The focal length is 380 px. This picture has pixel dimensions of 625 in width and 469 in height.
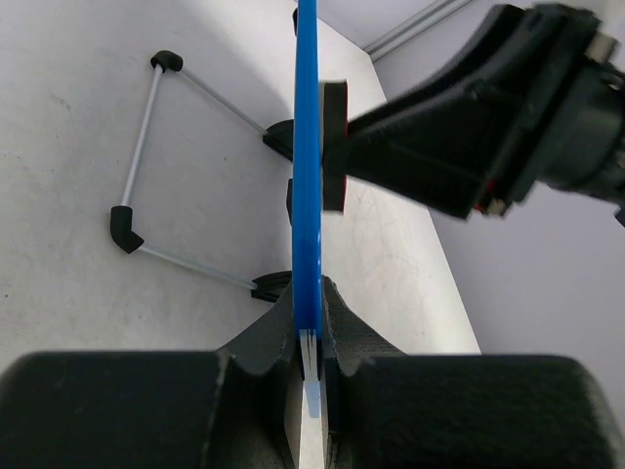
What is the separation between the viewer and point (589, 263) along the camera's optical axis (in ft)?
2.148

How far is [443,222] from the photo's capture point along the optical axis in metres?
0.763

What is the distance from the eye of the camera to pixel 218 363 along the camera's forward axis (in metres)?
0.035

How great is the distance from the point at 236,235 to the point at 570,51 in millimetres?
216

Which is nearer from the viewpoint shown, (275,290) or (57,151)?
(57,151)

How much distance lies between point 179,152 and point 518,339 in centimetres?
71.1

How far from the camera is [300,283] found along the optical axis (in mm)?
92

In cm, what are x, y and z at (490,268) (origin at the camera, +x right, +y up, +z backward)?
(33.6, -5.3, -73.2)

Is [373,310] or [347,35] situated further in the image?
[347,35]

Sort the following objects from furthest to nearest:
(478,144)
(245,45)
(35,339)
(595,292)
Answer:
(595,292), (245,45), (478,144), (35,339)

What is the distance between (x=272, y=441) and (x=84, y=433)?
0.040m

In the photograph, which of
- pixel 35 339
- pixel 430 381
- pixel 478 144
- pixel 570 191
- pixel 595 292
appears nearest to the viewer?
pixel 430 381

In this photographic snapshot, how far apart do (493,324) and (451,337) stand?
198 millimetres

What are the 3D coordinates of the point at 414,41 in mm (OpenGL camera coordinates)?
(195, 393, -750)

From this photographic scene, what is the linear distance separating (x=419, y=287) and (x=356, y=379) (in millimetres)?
531

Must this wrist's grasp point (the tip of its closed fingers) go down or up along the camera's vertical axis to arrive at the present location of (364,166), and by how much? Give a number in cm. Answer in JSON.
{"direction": "up", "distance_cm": 5.6}

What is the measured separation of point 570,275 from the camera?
67.0 cm

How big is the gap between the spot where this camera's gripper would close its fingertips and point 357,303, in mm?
250

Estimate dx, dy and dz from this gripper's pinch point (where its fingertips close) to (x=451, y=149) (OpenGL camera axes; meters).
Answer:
(0.070, 0.063, -0.041)

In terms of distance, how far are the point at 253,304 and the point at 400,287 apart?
271 millimetres

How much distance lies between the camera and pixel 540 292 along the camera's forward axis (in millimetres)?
696

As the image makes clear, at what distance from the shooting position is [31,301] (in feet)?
0.530

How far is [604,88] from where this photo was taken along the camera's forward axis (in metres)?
0.177

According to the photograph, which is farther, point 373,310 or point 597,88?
point 373,310

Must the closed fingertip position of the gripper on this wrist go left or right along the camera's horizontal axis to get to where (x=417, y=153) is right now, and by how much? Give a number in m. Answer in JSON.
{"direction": "right", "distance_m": 0.053}

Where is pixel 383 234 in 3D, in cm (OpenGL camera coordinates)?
(8.9, 0.9, -50.4)

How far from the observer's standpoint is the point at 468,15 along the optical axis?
0.698 meters
